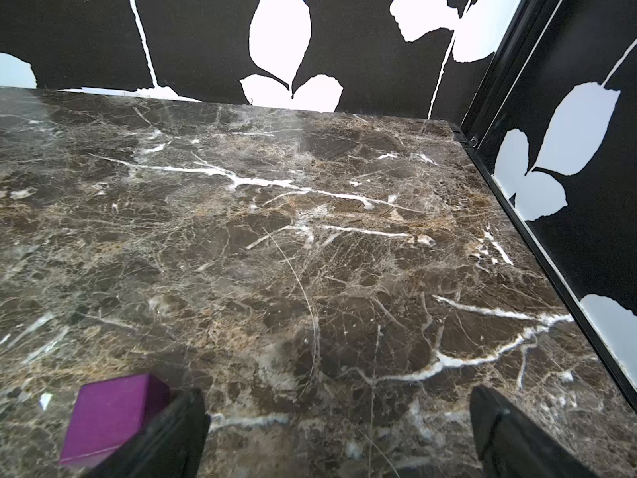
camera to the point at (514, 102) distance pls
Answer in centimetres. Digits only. 34.6
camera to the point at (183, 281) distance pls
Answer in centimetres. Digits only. 20.3
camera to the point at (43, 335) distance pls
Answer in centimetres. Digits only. 17.5
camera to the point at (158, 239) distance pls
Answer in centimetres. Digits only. 22.5
